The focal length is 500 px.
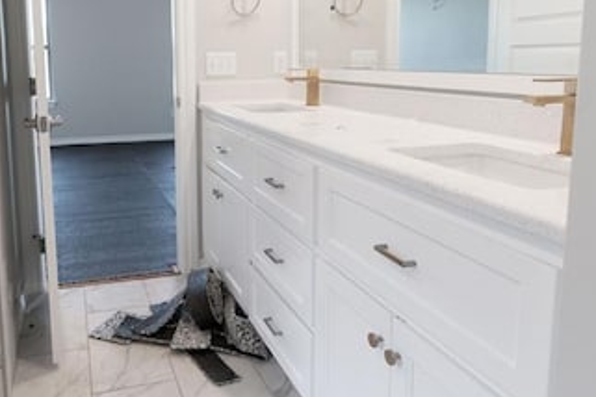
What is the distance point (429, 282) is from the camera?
1.00 m

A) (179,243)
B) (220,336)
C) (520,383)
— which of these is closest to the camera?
(520,383)

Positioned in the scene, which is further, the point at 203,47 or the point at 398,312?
the point at 203,47

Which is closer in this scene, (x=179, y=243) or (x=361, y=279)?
(x=361, y=279)

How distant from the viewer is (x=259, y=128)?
169cm

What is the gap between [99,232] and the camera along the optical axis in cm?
319

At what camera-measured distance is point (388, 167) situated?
1.05 m

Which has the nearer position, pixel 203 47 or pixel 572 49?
pixel 572 49

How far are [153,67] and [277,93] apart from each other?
15.0 ft

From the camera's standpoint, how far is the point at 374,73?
2.12m

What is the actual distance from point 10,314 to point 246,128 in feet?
3.66

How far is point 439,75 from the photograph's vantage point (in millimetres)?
1787

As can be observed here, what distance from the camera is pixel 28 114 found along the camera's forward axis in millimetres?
2029

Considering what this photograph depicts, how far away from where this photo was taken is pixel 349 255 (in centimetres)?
124

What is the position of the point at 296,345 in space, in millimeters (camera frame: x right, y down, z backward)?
(-22, 423, -1591)

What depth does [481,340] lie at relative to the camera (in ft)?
2.98

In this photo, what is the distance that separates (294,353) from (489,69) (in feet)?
3.40

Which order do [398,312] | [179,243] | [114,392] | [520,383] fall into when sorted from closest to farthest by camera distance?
[520,383] → [398,312] → [114,392] → [179,243]

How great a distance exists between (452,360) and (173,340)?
131cm

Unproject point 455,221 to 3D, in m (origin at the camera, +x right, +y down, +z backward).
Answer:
(0.25, 0.03, -0.93)

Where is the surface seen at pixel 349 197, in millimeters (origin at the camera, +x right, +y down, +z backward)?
(110, -10, -1213)

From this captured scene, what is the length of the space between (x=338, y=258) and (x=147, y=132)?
6094 millimetres

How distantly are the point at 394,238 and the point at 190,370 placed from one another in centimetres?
115
